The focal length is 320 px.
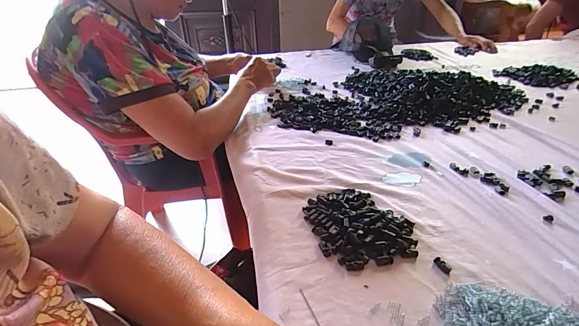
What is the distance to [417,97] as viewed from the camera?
0.723 metres

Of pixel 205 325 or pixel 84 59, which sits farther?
pixel 84 59

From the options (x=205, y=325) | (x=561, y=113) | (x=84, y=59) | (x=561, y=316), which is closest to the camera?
(x=205, y=325)

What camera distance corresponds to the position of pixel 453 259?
391 millimetres

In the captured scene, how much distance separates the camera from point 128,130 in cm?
69.9

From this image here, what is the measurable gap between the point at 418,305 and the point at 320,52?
3.291 feet

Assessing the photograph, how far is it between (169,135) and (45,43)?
0.294 m

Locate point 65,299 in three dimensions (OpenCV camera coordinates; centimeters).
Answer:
(-15.5, 9.4, 22.1)

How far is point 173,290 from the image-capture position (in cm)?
26.7

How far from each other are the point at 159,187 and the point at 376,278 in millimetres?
606

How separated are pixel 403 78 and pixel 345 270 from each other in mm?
579

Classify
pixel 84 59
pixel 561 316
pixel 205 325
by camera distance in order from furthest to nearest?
pixel 84 59, pixel 561 316, pixel 205 325

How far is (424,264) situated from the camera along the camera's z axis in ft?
1.273

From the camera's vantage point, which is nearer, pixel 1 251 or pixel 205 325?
pixel 1 251

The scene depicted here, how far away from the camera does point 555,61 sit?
102.1cm

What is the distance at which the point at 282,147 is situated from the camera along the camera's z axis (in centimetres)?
62.6

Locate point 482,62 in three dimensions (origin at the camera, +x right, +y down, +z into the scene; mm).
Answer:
(624, -323, 1030)

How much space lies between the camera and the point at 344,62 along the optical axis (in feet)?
3.632

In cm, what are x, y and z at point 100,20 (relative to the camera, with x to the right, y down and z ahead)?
(-34.5, -26.0, 58.1)

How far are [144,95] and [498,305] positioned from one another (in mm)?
625

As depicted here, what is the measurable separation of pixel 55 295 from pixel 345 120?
581 mm

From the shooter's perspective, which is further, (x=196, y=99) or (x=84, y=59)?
(x=196, y=99)

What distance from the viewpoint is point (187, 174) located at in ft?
2.636
